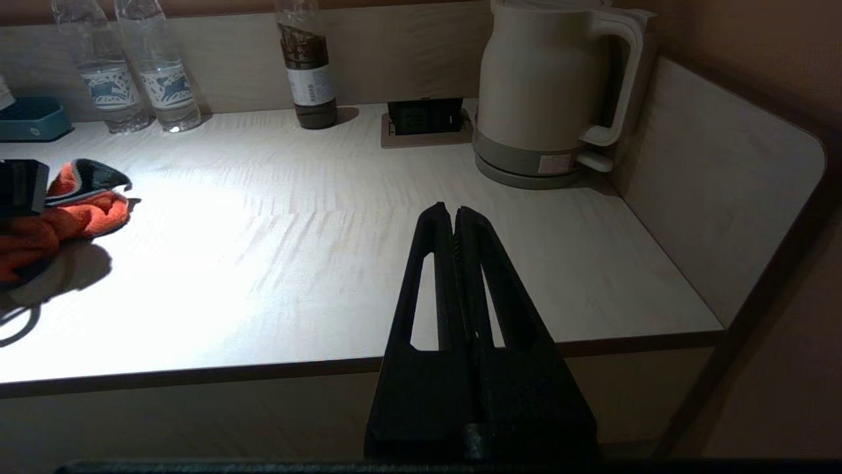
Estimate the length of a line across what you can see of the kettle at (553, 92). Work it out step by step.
Actual size ≈ 17.1 cm
Edge pixels: (479, 84), (640, 102)
Apparent size = √((640 − 479)² + (102 − 84)²) = 162 px
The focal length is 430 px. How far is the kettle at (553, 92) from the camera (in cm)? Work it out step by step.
Depth = focal length × actual size ÷ apparent size = 430 × 17.1 ÷ 162 = 45.4 cm
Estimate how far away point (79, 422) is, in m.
0.34
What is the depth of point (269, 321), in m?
0.35
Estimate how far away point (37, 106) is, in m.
0.67
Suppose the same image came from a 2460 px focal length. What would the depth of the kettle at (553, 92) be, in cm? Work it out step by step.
Depth = focal length × actual size ÷ apparent size = 2460 × 17.1 ÷ 162 = 259.7 cm
